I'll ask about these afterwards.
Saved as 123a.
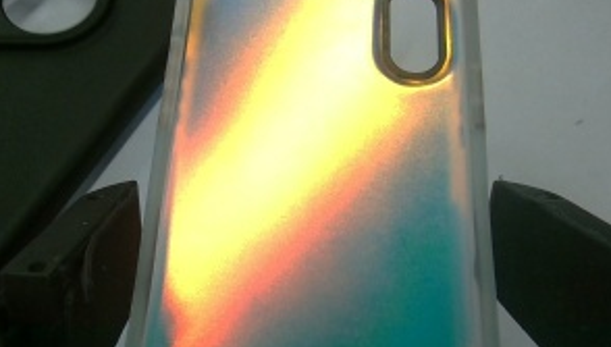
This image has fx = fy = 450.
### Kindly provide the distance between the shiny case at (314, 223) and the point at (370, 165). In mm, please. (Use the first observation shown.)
16 mm

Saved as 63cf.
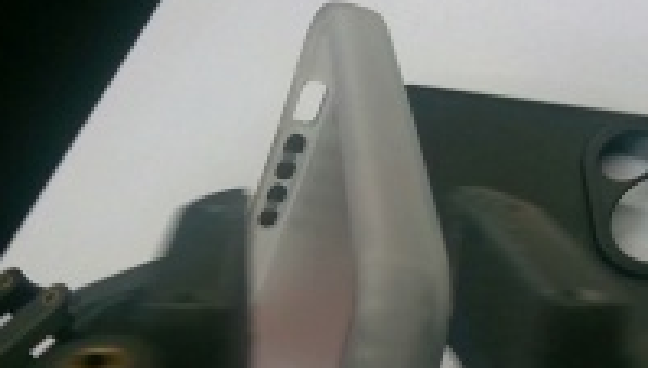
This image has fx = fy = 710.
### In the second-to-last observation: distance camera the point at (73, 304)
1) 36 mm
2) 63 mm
2) 63 mm

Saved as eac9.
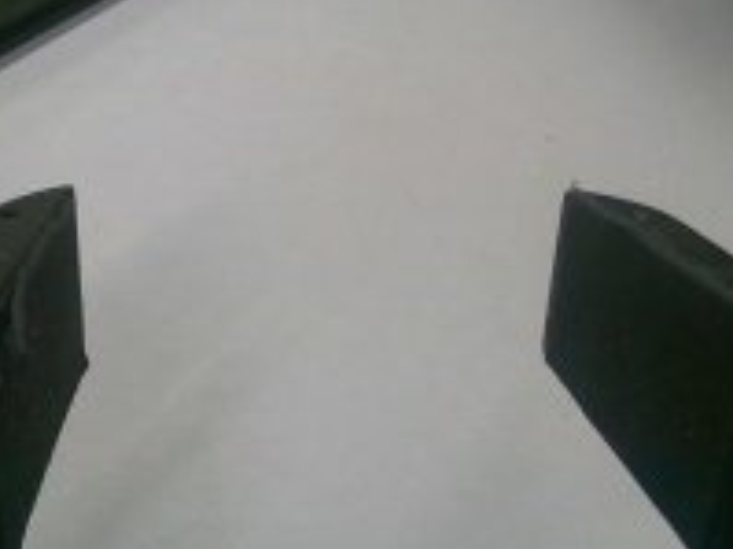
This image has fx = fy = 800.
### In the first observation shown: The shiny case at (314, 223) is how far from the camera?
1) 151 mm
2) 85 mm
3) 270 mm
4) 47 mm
2) 85 mm

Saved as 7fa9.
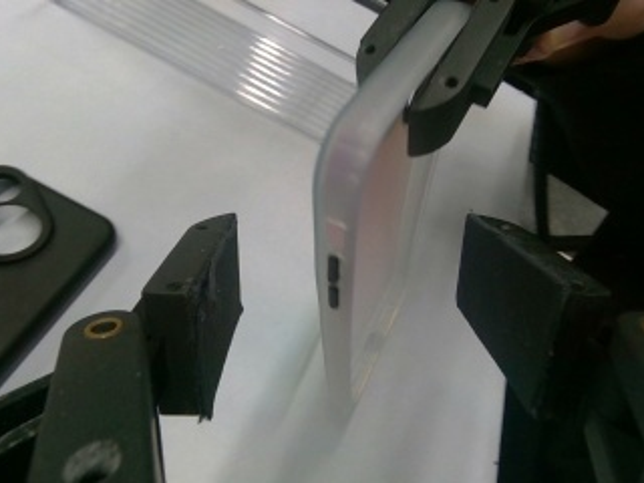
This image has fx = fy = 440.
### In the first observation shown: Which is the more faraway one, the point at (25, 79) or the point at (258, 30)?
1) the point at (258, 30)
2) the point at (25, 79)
2) the point at (25, 79)

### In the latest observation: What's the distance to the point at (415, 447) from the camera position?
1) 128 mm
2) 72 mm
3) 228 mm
3) 228 mm

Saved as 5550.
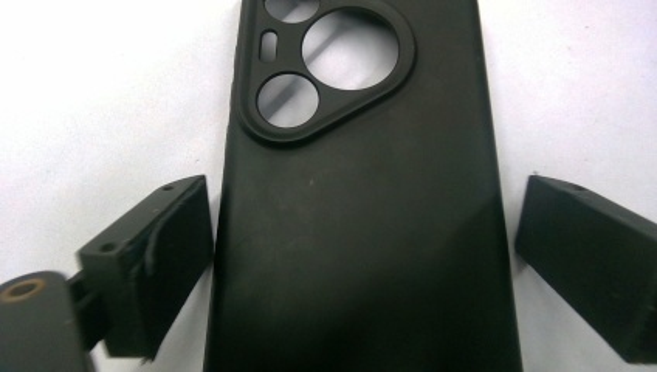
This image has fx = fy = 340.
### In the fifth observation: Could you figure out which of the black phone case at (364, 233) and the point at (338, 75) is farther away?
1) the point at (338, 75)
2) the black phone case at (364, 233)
1) the point at (338, 75)

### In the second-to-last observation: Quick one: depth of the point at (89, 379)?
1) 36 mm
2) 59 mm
2) 59 mm

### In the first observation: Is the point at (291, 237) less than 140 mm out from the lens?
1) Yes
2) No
1) Yes

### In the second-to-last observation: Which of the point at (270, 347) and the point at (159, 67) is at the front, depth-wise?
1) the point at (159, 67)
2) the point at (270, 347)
2) the point at (270, 347)

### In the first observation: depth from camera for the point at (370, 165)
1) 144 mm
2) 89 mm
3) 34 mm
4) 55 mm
2) 89 mm

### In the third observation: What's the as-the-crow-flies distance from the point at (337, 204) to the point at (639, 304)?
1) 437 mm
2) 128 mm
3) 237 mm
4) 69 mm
2) 128 mm

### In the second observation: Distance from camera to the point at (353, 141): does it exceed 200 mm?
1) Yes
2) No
2) No

